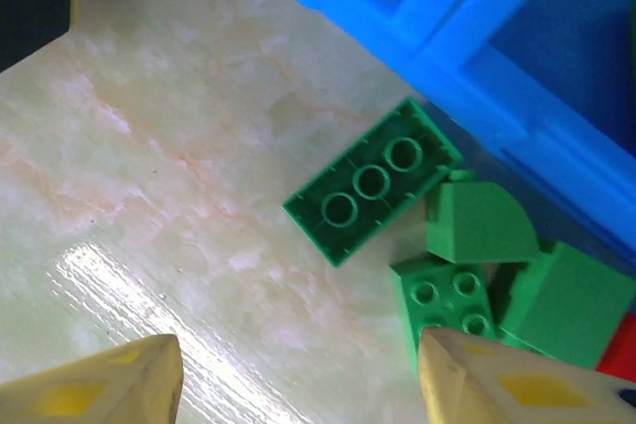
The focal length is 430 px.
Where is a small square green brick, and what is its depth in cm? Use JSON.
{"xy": [442, 297], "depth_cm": 16.4}
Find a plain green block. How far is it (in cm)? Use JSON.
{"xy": [569, 304], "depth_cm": 15.1}
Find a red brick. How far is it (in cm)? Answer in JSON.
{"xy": [625, 348], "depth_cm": 15.1}
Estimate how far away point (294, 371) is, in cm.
18.4
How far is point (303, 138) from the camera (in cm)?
18.5
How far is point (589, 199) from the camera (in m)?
0.141
